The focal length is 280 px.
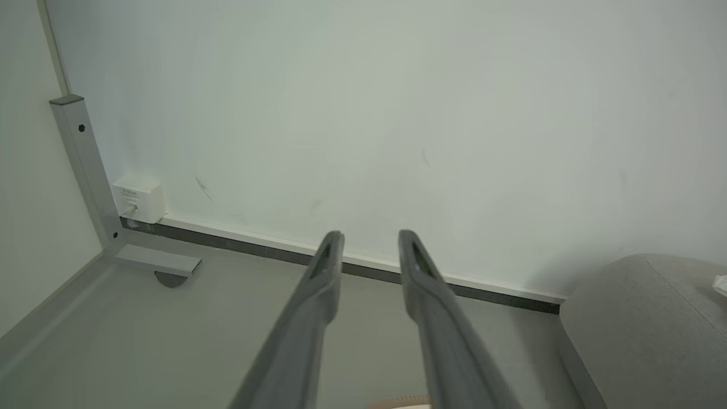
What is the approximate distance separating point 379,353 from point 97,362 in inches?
20.29

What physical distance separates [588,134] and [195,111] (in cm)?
77.2

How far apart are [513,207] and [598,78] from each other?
0.281 metres

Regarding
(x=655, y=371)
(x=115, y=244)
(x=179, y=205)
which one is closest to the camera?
(x=655, y=371)

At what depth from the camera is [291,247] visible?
705mm

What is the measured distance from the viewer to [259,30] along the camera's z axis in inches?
18.21

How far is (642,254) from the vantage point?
0.529 meters

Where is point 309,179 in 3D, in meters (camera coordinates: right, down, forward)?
(-0.118, -0.080, 0.609)

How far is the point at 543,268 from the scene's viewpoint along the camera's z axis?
712 mm

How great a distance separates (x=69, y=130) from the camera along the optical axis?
407 mm

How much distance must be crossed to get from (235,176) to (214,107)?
15.0 cm

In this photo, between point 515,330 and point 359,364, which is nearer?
point 359,364

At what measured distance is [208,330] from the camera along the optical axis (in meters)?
0.543

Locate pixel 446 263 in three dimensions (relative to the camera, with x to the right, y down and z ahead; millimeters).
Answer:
(217, 122, 720)

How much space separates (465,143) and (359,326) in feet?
1.502

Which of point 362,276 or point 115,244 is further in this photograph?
point 362,276

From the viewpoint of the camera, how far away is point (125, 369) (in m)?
0.456

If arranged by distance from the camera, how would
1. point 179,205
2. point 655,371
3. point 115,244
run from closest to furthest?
1. point 655,371
2. point 115,244
3. point 179,205

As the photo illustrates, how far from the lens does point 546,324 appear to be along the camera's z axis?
0.745m

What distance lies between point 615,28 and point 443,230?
0.471 metres

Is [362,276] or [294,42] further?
[362,276]

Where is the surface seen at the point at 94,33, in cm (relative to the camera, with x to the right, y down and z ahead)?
(-49.3, -33.6, 47.3)

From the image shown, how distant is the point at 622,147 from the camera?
529 mm
